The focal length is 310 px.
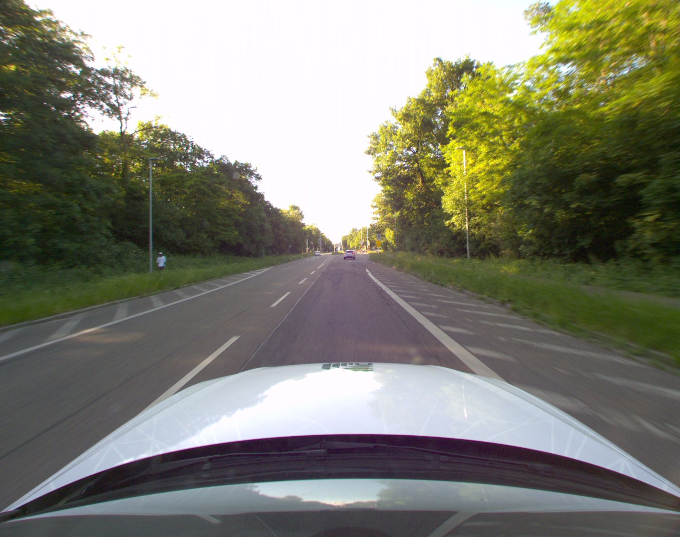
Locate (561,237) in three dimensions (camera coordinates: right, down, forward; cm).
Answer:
(971, -134, 1358)

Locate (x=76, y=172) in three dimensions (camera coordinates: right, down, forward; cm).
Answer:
(-1554, -560, 1824)

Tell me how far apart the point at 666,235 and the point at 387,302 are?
857cm

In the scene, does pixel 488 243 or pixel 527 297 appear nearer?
pixel 527 297

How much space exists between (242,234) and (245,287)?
3130cm

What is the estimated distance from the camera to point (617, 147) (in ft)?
29.7

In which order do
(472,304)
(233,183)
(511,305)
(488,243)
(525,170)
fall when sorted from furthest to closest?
(233,183)
(488,243)
(525,170)
(472,304)
(511,305)

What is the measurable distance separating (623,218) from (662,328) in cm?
814

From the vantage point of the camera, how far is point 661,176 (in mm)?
9044

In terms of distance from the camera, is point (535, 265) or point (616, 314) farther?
point (535, 265)

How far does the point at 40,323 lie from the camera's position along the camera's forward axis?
881 centimetres

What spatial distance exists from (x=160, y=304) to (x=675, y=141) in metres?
16.1

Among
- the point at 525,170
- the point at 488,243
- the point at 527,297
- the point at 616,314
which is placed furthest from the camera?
the point at 488,243

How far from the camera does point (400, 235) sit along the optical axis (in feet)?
179

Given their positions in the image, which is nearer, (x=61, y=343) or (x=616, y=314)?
(x=616, y=314)

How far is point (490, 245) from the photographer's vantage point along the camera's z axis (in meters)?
21.9

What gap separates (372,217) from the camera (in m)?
68.2

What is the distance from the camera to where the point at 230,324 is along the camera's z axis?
687 centimetres

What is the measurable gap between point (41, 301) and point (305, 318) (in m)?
8.45

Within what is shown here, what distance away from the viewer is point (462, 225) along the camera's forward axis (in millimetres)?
24046

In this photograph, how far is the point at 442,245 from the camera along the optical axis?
31.5 metres

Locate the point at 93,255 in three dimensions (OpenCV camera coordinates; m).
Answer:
(-15.01, -0.80, 19.21)

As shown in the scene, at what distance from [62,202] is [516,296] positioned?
21398 mm
